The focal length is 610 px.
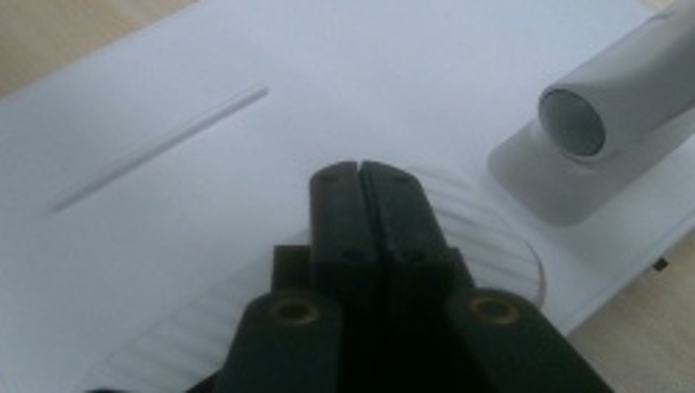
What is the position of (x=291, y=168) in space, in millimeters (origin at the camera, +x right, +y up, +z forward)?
(-12, 6, 128)

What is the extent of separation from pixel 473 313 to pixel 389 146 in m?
0.066

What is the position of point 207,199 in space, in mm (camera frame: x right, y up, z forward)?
(-30, -1, 128)

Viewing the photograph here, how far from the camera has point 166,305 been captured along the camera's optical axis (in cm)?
10.4

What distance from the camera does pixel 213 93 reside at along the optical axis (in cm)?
14.9

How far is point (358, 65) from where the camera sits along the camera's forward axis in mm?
155

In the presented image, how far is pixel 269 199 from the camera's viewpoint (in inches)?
4.79

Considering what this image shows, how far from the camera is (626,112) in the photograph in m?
0.095

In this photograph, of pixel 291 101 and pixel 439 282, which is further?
pixel 291 101

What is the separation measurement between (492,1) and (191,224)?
10.4cm

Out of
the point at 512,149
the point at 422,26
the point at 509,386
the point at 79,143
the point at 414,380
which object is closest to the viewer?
the point at 509,386

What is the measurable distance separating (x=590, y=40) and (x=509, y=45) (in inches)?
0.81

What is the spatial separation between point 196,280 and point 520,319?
0.194ft

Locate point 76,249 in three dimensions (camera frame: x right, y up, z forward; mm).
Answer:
(-59, -12, 129)

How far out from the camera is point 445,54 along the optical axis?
15.8cm

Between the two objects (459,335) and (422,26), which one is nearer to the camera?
(459,335)

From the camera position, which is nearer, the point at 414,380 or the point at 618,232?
the point at 414,380

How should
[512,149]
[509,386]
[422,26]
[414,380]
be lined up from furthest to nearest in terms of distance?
[422,26], [512,149], [414,380], [509,386]

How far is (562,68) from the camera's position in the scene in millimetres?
155

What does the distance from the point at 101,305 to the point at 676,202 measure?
12.2 cm

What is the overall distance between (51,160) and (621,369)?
134mm

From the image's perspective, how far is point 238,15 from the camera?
0.162 metres

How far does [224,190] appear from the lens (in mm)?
125
